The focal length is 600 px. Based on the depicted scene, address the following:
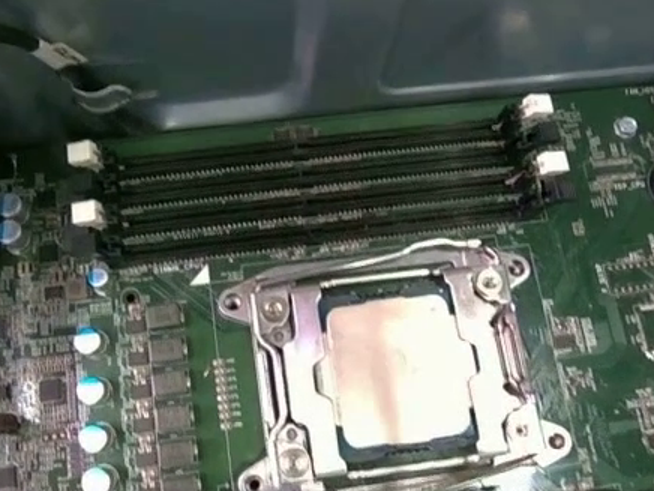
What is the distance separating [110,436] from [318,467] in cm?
6.2

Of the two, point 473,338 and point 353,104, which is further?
point 353,104

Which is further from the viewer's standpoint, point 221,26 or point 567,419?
point 567,419

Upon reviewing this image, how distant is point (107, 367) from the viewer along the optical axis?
0.177 metres

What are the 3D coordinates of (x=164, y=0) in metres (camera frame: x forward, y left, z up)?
(0.152, 0.042, 0.062)

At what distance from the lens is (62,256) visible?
186mm

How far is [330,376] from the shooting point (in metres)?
0.178

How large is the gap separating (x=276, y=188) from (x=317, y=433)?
0.262 ft

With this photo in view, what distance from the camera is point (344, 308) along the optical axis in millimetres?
184

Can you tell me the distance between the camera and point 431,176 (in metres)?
0.208

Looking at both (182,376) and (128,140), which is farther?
(128,140)

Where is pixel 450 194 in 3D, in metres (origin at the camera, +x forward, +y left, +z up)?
(0.206, -0.041, 0.017)

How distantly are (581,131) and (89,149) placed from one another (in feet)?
0.554

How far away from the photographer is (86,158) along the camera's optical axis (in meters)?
0.177

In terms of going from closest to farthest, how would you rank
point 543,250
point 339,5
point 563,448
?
point 339,5 → point 563,448 → point 543,250

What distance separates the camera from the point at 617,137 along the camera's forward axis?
224 millimetres

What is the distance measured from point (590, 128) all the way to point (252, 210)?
125 millimetres

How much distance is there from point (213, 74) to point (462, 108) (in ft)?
0.292

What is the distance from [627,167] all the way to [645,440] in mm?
93

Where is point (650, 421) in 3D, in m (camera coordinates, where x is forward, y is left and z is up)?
(0.193, -0.102, -0.056)

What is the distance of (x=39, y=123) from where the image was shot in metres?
0.188

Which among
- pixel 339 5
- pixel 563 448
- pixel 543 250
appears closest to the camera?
pixel 339 5

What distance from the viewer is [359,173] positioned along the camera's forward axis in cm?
20.3
